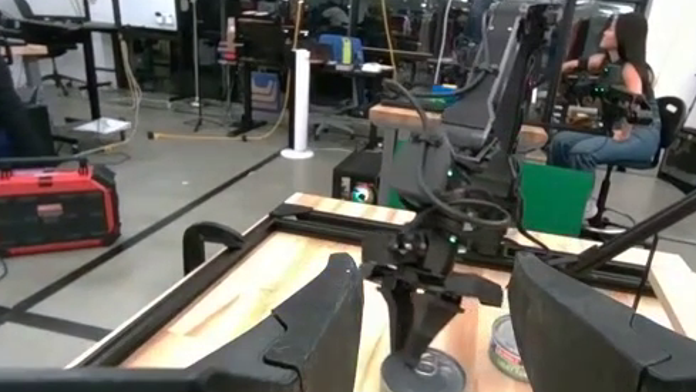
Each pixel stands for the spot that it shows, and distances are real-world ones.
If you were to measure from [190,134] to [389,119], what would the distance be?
3.068 metres

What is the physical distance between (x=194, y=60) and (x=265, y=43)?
1.166 metres

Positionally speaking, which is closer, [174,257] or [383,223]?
[383,223]

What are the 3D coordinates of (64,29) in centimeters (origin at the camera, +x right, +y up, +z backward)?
(-204.3, 120.9, -353.2)

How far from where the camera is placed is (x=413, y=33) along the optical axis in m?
4.499

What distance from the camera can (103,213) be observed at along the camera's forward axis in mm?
2432

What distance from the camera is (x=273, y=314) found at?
7.6 cm

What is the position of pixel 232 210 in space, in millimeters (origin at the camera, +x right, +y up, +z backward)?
(-722, -91, -3009)

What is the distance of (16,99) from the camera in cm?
298.6

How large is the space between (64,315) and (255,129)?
316.6 cm

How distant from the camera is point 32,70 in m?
3.522

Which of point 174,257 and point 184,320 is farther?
point 174,257

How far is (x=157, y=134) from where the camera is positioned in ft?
14.826

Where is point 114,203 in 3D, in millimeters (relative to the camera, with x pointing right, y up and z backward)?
(-1195, -37, -2490)

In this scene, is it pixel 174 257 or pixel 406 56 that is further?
pixel 406 56

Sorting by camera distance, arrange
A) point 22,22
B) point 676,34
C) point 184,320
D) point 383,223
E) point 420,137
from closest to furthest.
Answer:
point 420,137 → point 184,320 → point 383,223 → point 22,22 → point 676,34

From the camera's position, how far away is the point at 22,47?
10.572 ft

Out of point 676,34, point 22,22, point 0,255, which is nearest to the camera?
point 0,255

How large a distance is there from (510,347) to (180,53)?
5261 millimetres

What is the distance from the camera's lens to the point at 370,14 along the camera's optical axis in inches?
180.17

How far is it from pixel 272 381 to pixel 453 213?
40.5 cm

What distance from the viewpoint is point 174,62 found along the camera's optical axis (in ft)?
16.807

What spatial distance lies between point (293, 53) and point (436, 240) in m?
3.610
